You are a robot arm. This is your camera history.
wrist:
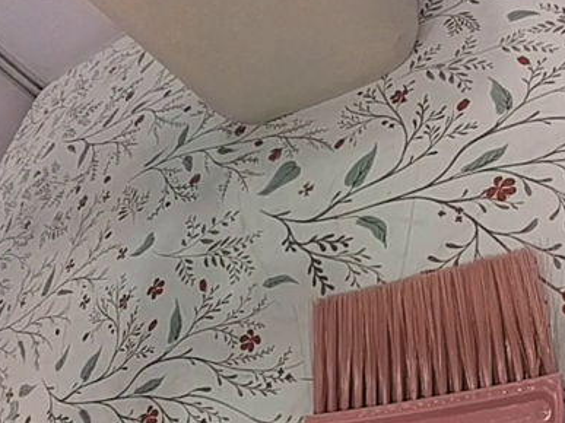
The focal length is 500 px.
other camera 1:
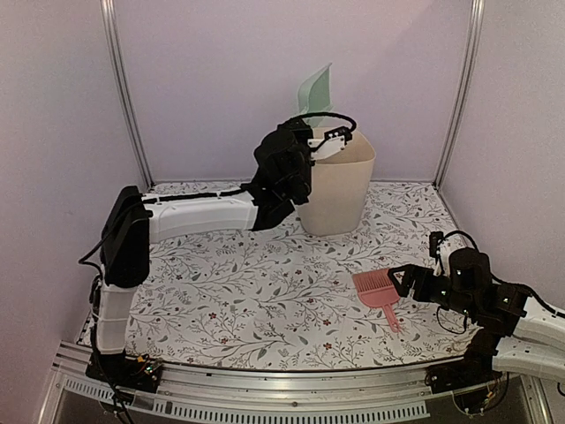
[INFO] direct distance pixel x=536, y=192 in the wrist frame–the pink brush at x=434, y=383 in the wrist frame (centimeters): 10.9
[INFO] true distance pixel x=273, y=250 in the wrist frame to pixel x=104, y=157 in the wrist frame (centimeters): 29.7
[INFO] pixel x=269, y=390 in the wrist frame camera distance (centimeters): 25.5
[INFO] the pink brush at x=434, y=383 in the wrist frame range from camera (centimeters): 20.2
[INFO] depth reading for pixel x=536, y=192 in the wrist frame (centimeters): 22.7
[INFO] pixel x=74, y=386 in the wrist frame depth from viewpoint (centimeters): 35.2
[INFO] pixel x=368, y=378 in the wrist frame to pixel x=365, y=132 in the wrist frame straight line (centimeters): 16.2
